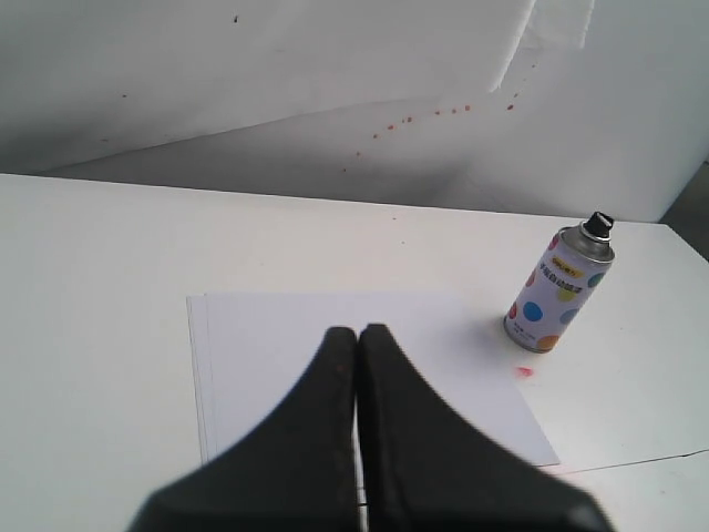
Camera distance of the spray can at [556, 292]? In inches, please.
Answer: 22.1 in.
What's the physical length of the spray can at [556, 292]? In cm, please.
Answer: 16.8 cm.
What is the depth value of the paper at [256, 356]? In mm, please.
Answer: 503 mm.
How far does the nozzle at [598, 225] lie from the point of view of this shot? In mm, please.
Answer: 545 mm.
